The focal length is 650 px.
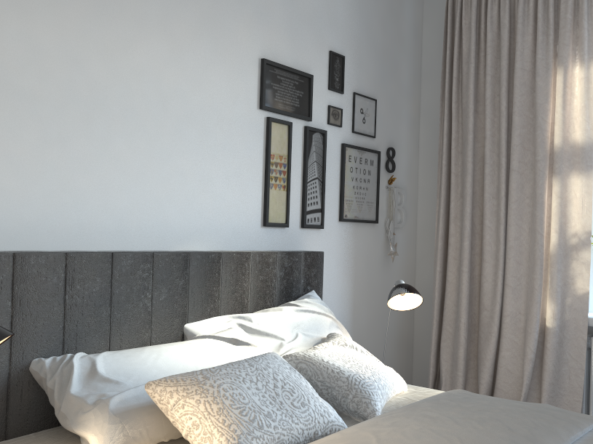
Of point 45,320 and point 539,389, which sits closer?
point 45,320

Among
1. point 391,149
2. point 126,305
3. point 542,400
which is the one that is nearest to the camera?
point 126,305

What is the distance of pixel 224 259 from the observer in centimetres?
255

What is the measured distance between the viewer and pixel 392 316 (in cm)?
386

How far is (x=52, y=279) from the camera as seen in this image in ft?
6.48

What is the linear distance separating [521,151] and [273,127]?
53.9 inches

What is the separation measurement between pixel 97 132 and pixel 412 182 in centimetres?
226

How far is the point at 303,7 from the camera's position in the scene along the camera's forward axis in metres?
3.16

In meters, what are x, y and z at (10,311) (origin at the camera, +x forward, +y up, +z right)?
(1.88, -0.26, -0.83)

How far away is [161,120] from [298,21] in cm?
101

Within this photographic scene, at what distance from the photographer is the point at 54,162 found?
2.16 m

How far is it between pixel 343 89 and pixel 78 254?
6.05 feet

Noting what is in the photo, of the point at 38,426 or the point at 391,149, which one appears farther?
the point at 391,149

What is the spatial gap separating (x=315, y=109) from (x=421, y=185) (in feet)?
3.68

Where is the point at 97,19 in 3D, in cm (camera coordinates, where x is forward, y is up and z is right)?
(228, 71, -70)

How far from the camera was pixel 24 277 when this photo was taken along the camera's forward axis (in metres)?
1.91

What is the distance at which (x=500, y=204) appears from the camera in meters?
3.46

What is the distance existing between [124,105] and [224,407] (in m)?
1.23

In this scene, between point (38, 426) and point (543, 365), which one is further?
point (543, 365)

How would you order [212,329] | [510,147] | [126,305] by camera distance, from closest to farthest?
[126,305], [212,329], [510,147]

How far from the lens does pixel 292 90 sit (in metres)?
3.09

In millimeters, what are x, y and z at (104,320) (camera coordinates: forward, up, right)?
(2123, -325, -631)

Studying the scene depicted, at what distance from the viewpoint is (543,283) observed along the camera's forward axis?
3.36m
